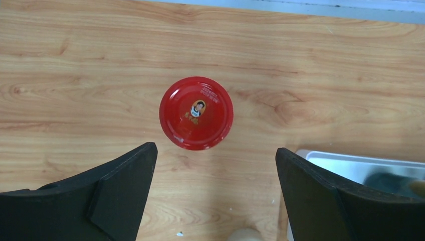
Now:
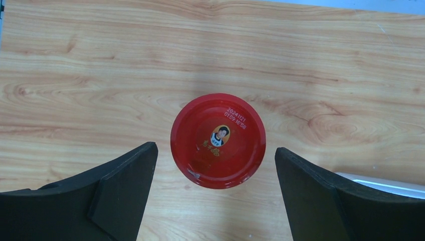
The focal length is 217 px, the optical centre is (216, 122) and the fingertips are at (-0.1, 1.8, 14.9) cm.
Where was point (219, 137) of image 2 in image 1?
[197, 109]
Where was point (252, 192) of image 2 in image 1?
[231, 170]
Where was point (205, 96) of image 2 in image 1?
[184, 79]
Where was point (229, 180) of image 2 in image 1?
[207, 143]
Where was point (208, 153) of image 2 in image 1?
[189, 122]
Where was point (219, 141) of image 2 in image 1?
[197, 112]
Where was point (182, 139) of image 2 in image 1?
[168, 114]
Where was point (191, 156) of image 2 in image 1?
[175, 126]
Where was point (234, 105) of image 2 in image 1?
[208, 85]
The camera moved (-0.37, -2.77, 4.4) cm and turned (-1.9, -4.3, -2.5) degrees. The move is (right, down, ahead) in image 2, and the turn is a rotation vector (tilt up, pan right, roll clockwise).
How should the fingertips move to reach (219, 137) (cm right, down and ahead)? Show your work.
In image 1: (197, 109)
Lens distortion: small
With the camera's turn undone = (197, 109) rotated by (1.9, 4.3, 2.5) degrees = (214, 101)
Disparity in y = 101 - 137 = -36 px
Pixels from centre = 101 - 122 = -21 px
Depth = (focal length · move down - pixels from centre · move ahead) / disparity = (217 · (-2.77) - (-21) · 4.4) / (-36) = (-601.09 - (-92.4)) / (-36) = -508.69 / (-36) = 14.1 cm
Right of the camera = (x - centre x) · depth / focal length = (219 - 216) · 14.1 / 217 = 0.2 cm
Down from the camera = (y - centre y) · depth / focal length = (137 - 122) · 14.1 / 217 = 1.0 cm
Offset = (right, down, depth) - fingertips = (0.2, 1.0, 14.1) - (-0.1, 1.8, 14.9) = (0.3, -0.8, -0.8) cm
Between the fingers? maybe
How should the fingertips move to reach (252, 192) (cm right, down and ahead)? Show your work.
In image 1: (231, 170)
Lens distortion: small
With the camera's turn undone = (231, 170) rotated by (1.9, 4.3, 2.5) degrees = (245, 164)
Disparity in y = 164 - 192 = -28 px
Pixels from centre = 164 - 122 = 42 px
Depth = (focal length · move down - pixels from centre · move ahead) / disparity = (217 · (-2.77) - 42 · 4.4) / (-28) = (-601.09 - 184.8) / (-28) = -785.89 / (-28) = 28.1 cm
Right of the camera = (x - centre x) · depth / focal length = (252 - 216) · 28.1 / 217 = 4.7 cm
Down from the camera = (y - centre y) · depth / focal length = (192 - 122) · 28.1 / 217 = 9.1 cm
Offset = (right, down, depth) - fingertips = (4.7, 9.1, 28.1) - (-0.1, 1.8, 14.9) = (4.8, 7.3, 13.2) cm
Between the fingers? no
